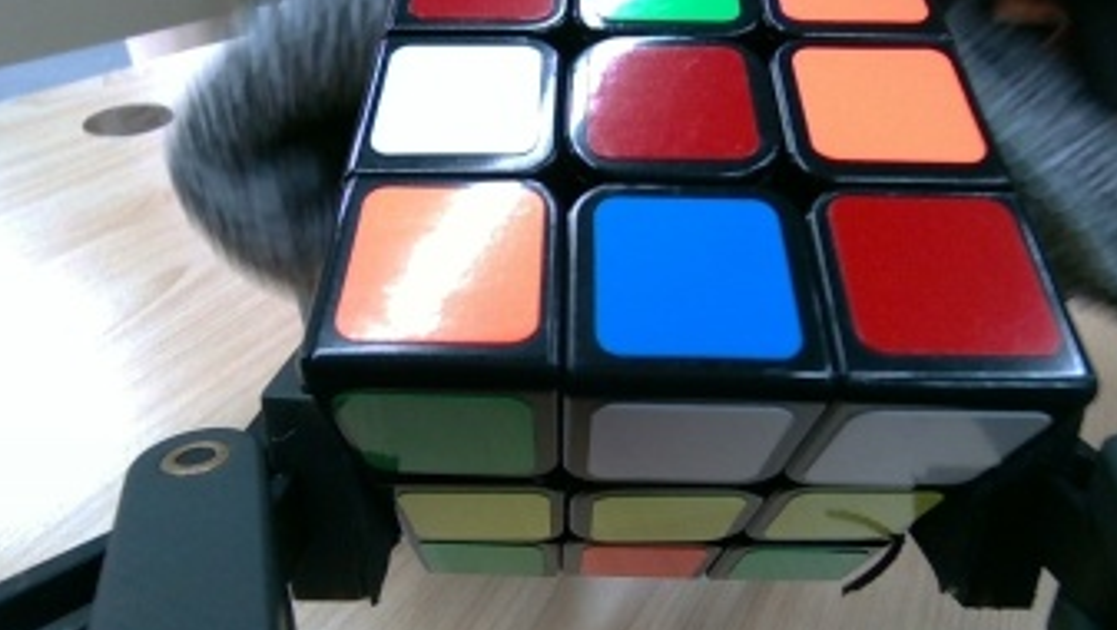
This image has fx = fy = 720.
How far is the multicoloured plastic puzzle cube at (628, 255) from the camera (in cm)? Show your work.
True span ~ 6.6 cm
Opposite edges: (337, 252), (1040, 261)
Span in pixels = sqrt((1040 - 337)**2 + (261 - 252)**2) = 703 px
Distance = focal length * true span / span in pixels = 720 * 6.6 / 703 = 6.8 cm
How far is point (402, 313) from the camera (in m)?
0.064
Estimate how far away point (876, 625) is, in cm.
19.0
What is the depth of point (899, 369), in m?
0.061
